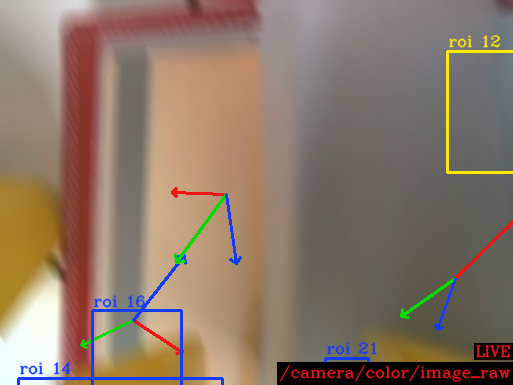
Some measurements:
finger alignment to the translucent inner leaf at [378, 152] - Right by 0.017 metres, up by 0.033 metres.
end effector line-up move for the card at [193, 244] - Left by 0.019 metres, up by 0.007 metres.
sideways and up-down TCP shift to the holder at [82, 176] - Left by 0.051 metres, up by 0.010 metres.
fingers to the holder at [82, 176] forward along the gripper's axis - 0.052 metres.
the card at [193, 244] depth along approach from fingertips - 0.027 metres.
